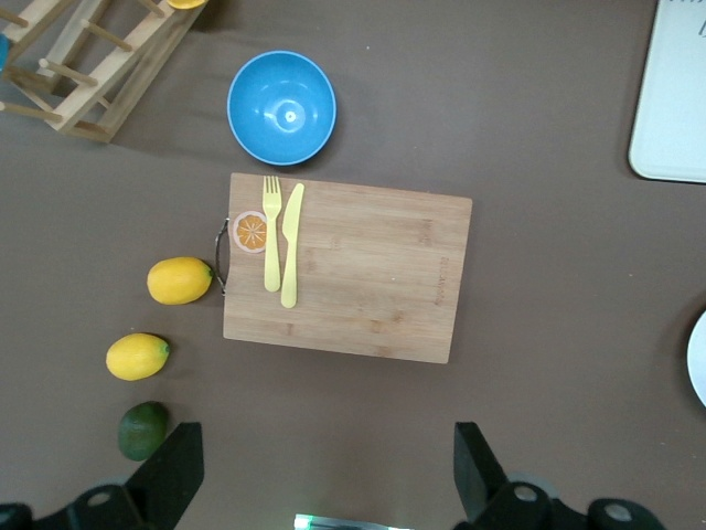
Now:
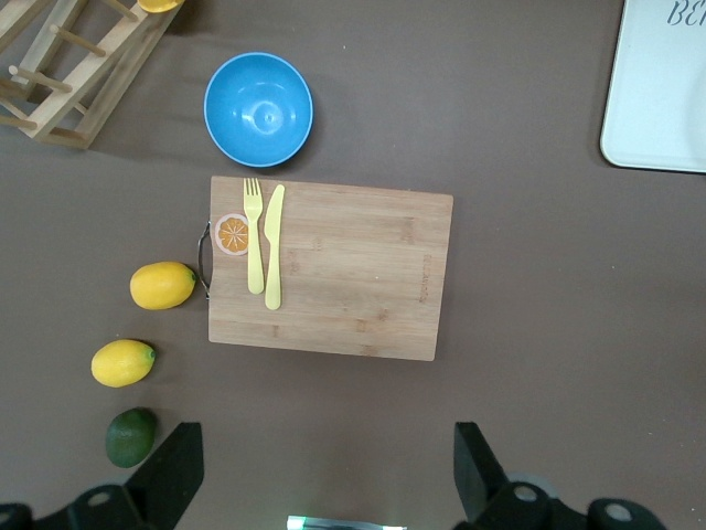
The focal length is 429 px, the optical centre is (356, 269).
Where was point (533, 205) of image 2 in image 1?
[552, 211]
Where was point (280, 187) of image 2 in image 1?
[300, 185]
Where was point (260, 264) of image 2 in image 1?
[277, 262]
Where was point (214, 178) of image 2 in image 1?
[234, 175]
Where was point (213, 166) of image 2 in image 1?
[233, 163]
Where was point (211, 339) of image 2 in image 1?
[225, 335]
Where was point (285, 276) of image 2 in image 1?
[301, 275]
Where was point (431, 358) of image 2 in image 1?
[445, 361]
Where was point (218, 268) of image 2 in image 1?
[235, 265]
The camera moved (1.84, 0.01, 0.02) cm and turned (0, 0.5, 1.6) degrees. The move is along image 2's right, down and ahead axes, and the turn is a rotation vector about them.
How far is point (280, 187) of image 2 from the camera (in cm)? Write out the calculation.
Match in image 1: (300, 185)
Lens distortion: small
With the camera's turn undone = (300, 185) rotated by (0, -0.5, -1.6) degrees = (294, 187)
Shift in x = 294 - 280 = 14 px
Pixels from centre = 294 - 356 = -62 px
Depth = (focal length * move right - pixels from centre * move ahead) / shift = (429 * 1.84 - (-62) * 0.02) / 14 = (789.36 - (-1.24)) / 14 = 790.6 / 14 = 56.5 cm
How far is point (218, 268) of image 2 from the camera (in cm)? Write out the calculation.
Match in image 1: (235, 265)
Lens distortion: small
With the camera's turn undone = (235, 265) rotated by (0, -0.5, -1.6) degrees = (231, 268)
Shift in x = 231 - 218 = 13 px
Pixels from centre = 231 - 356 = -125 px
Depth = (focal length * move right - pixels from centre * move ahead) / shift = (429 * 1.84 - (-125) * 0.02) / 13 = (789.36 - (-2.5)) / 13 = 791.86 / 13 = 60.9 cm
